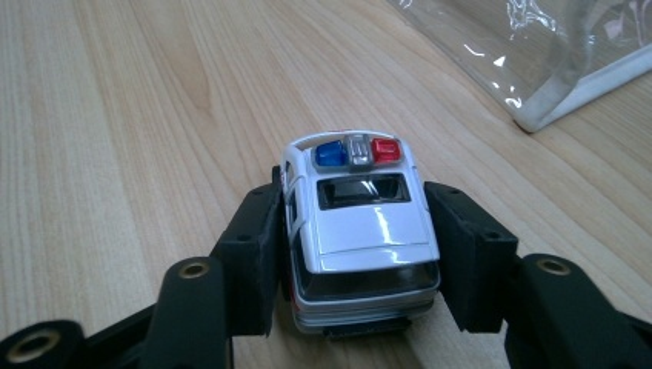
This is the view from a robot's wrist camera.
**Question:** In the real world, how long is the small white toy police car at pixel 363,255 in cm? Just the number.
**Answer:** 4.9

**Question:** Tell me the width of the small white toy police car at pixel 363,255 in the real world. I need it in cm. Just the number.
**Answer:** 3.2

